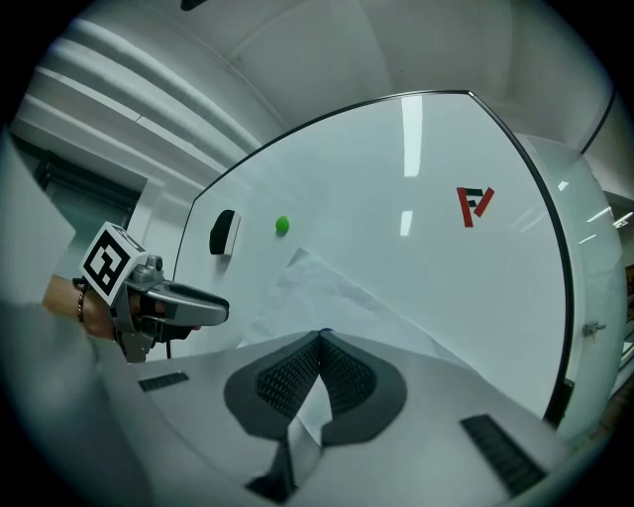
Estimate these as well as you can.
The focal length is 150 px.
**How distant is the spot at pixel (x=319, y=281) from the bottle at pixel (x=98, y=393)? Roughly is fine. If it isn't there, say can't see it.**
can't see it

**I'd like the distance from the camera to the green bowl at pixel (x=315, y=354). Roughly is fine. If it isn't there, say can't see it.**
can't see it

